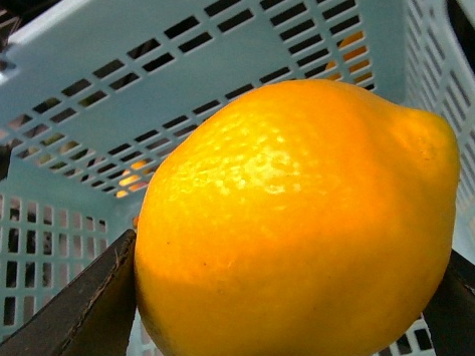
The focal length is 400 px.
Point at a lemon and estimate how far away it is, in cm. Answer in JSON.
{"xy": [295, 222], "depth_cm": 6.8}
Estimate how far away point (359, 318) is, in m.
0.071
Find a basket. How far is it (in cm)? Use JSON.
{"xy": [225, 51], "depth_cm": 26.3}
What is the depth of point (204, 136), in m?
0.087
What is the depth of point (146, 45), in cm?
26.0
